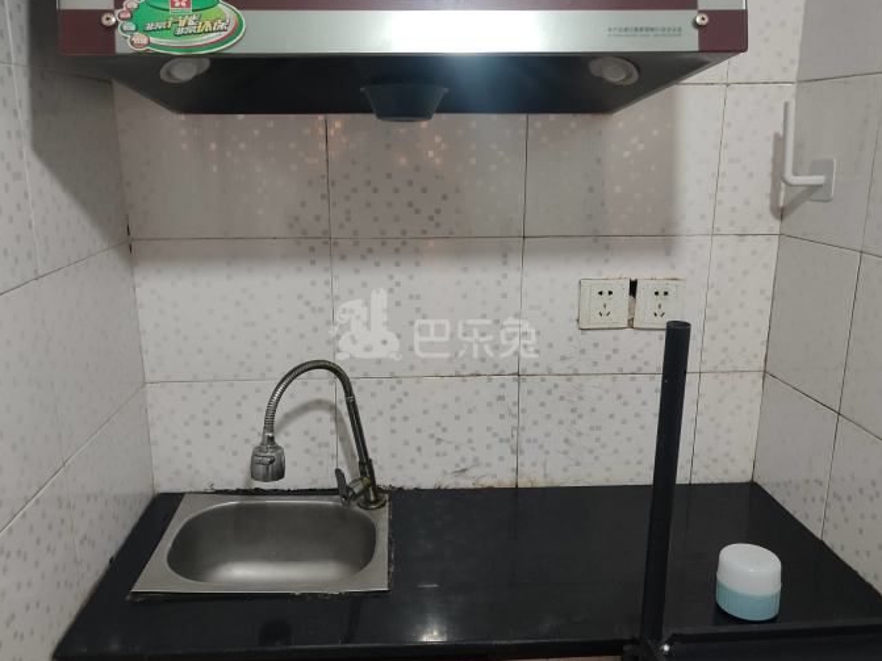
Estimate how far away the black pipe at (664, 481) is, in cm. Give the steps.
Opposite edges: (680, 320), (649, 642)
Real size ≈ 36.7 cm
Size in pixels = √((680 − 649)² + (642 − 320)²) = 323 px
Focal length ≈ 760 px
Distance from the camera = focal length × real size / size in pixels = 760 × 36.7 / 323 = 86.4 cm
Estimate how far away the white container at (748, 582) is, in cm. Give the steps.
Opposite edges: (748, 543), (748, 621)
Real size ≈ 10.9 cm
Size in pixels = 621 − 543 = 78 px
Distance from the camera = focal length × real size / size in pixels = 760 × 10.9 / 78 = 106.2 cm
